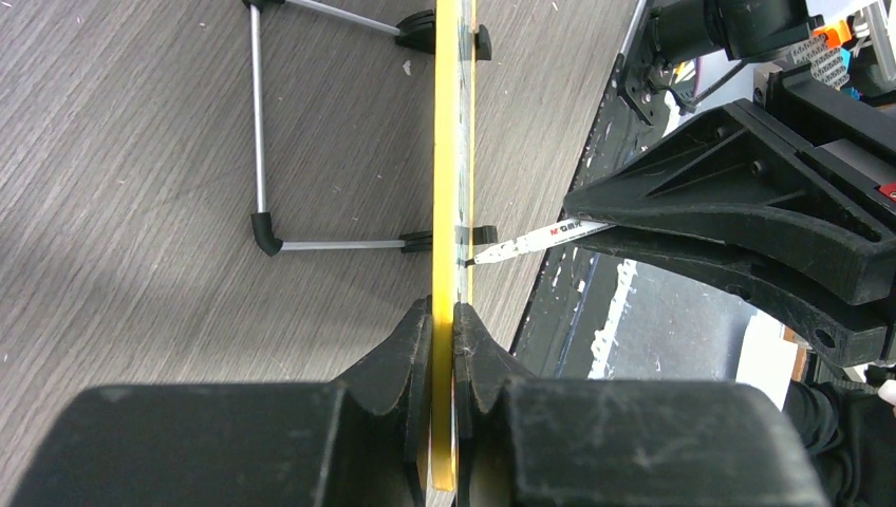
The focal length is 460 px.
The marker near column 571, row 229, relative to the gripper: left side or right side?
Right.
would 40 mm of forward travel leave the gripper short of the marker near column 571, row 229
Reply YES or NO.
YES.
